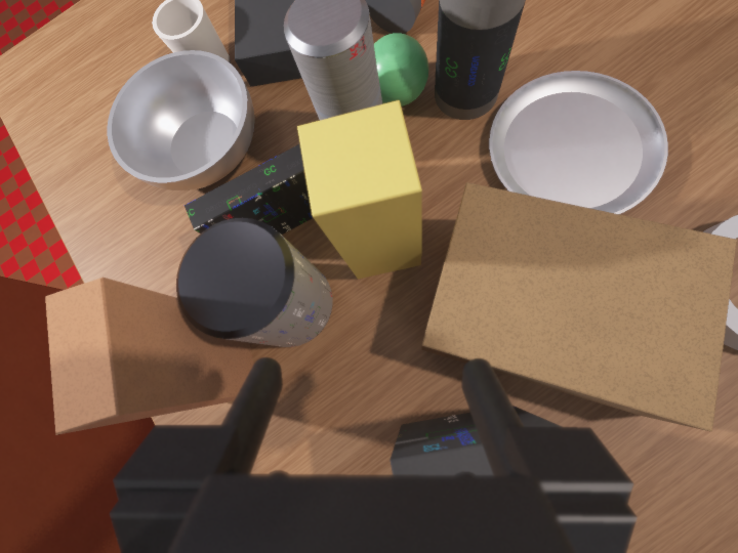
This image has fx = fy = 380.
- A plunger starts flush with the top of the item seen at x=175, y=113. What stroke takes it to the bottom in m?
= 0.045
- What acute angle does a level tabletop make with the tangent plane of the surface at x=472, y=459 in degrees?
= 0
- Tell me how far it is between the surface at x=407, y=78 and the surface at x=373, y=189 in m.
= 0.177
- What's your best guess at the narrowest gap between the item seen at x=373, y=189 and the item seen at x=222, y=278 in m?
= 0.024
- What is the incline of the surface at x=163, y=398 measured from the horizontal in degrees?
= 90
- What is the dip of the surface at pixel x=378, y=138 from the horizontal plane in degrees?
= 0
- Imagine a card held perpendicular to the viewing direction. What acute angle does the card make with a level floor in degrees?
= 15
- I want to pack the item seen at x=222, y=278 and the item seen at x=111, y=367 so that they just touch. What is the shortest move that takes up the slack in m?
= 0.006
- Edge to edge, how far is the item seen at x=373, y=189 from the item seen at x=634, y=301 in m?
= 0.019
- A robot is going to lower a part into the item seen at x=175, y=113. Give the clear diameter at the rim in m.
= 0.121
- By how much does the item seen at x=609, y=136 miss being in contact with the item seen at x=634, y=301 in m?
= 0.015
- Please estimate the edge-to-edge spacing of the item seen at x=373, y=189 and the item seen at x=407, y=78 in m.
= 0.089
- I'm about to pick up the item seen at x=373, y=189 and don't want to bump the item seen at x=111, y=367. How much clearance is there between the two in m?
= 0.104
